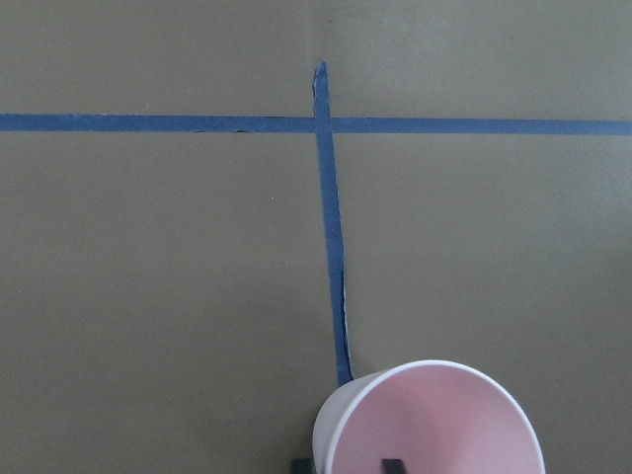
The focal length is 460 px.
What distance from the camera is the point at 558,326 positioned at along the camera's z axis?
0.864ft

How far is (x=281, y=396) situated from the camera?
230mm

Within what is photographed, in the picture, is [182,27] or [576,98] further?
[576,98]

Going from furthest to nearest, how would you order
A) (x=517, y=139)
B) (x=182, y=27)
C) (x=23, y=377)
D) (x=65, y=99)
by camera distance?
(x=517, y=139)
(x=182, y=27)
(x=65, y=99)
(x=23, y=377)

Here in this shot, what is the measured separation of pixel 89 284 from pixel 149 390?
0.06 m

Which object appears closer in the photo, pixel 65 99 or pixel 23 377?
pixel 23 377

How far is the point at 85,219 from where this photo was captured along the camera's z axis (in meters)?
0.23

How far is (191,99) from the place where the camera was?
25.9 cm

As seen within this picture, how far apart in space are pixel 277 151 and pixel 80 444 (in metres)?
0.18

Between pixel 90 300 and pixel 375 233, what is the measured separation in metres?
0.15

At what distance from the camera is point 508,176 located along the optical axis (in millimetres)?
281

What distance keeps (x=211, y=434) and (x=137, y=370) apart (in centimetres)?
4.7

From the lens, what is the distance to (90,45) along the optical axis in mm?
256

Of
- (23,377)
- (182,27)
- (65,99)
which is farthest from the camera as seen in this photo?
(182,27)

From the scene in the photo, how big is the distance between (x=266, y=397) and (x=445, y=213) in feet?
0.47

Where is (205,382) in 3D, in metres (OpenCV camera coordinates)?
(-0.054, 0.070, 0.226)

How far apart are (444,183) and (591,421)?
0.15 metres

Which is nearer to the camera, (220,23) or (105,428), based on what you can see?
(105,428)

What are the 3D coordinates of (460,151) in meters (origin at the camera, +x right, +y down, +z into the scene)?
(0.088, -0.054, 0.280)

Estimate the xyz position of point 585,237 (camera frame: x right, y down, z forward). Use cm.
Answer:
(16.4, -0.1, 28.0)

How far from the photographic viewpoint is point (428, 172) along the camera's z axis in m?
0.27

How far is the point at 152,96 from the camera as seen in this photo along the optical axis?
25.5 cm

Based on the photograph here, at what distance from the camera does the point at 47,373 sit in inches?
8.49
